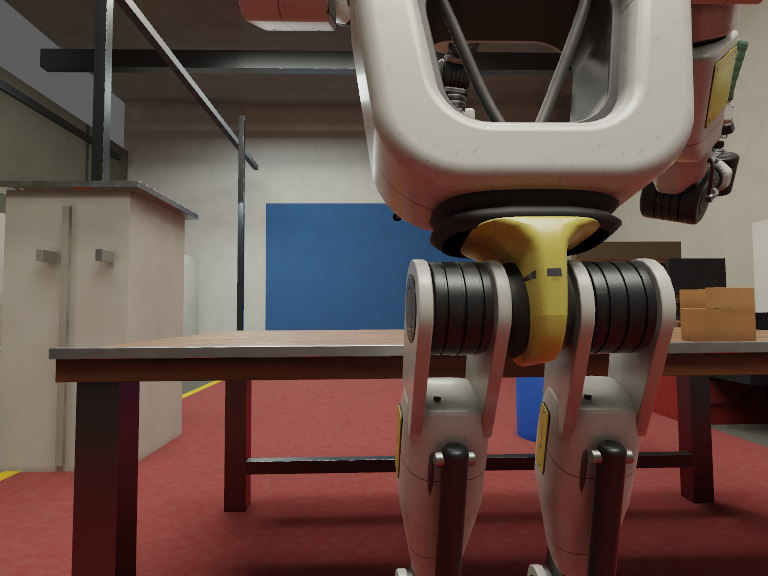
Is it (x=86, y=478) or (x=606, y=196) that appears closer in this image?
(x=606, y=196)

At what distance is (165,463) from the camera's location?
293.8 centimetres

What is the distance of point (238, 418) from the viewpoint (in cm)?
223.2

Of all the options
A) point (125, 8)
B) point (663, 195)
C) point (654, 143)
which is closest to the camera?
point (654, 143)

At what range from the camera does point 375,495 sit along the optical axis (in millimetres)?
2398

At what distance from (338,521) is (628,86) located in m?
2.079

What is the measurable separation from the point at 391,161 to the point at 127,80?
11264mm

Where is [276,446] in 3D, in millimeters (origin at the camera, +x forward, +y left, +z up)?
(3298, 750, -1106)

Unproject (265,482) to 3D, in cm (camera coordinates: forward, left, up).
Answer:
(259.4, 65.1, -106.8)

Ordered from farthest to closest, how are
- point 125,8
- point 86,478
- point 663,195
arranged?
point 125,8 > point 86,478 > point 663,195

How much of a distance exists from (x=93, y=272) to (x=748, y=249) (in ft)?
21.462

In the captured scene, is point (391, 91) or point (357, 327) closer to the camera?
point (391, 91)

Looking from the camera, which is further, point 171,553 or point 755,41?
point 755,41

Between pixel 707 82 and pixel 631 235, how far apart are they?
816.1 centimetres

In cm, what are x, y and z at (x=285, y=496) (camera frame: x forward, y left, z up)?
(239.3, 49.9, -105.6)

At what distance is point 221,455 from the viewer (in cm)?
309.7

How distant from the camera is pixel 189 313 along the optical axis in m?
9.430

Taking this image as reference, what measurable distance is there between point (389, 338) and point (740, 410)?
383.3 cm

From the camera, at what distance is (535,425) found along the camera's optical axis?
336.1cm

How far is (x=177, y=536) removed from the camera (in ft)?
6.462

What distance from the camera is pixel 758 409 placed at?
12.786 feet

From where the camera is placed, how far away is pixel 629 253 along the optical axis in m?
6.183

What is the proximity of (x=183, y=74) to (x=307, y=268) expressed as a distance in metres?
4.998
